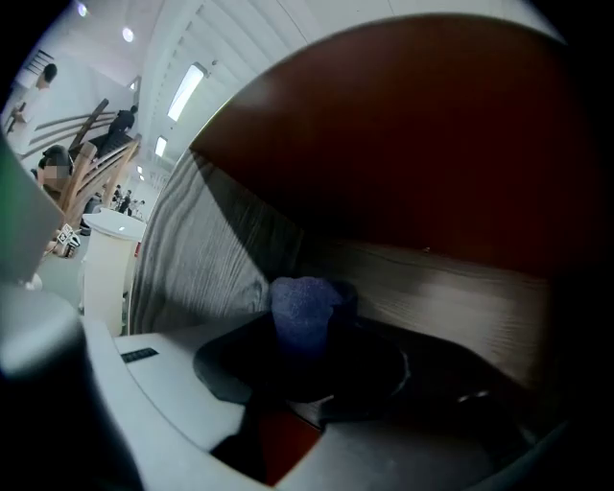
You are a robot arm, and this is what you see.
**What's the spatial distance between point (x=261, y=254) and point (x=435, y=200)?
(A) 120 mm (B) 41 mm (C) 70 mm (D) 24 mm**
(A) 120 mm

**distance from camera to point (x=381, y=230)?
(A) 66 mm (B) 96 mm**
(B) 96 mm

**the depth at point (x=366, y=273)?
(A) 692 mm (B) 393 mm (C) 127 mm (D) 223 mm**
(C) 127 mm

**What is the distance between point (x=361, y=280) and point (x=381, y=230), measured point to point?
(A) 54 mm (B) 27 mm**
(A) 54 mm

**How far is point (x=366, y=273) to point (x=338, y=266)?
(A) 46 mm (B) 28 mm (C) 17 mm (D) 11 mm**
(B) 28 mm

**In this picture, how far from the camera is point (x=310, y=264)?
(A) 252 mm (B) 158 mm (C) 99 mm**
(B) 158 mm

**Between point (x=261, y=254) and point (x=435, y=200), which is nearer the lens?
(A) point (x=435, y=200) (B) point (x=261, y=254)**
(A) point (x=435, y=200)

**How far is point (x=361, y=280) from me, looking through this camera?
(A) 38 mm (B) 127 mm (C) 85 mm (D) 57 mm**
(B) 127 mm

